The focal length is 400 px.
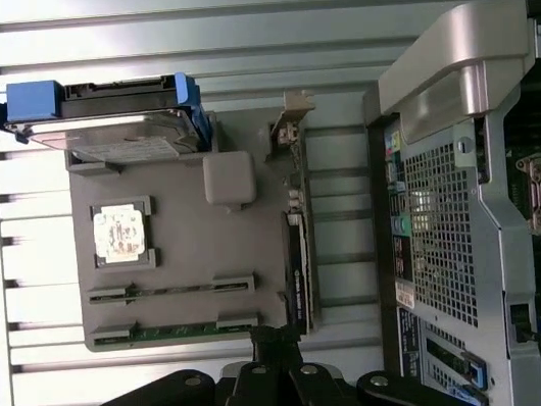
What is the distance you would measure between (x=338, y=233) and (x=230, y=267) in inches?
4.10

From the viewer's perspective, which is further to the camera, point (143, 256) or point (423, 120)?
point (143, 256)

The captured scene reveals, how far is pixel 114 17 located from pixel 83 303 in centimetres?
26.6

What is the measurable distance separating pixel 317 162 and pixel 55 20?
27.9 centimetres

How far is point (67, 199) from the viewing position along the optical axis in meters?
0.36

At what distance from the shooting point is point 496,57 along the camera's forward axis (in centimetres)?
21.6

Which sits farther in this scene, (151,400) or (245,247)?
(245,247)

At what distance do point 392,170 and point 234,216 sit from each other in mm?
142

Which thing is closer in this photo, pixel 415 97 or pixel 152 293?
pixel 415 97

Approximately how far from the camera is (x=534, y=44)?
218mm

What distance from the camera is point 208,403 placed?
0.10 m

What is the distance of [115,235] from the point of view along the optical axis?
0.34 m

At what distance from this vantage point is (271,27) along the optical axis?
0.38 m

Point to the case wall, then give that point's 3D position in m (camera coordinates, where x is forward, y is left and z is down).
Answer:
[443, 221], at (0.267, -0.112, 0.012)

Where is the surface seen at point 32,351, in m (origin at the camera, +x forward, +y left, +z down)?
(0.354, 0.221, 0.138)

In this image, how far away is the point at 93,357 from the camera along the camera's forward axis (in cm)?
35.7

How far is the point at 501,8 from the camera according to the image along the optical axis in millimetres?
215

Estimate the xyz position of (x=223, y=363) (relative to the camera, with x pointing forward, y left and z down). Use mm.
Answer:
(363, 44, 148)
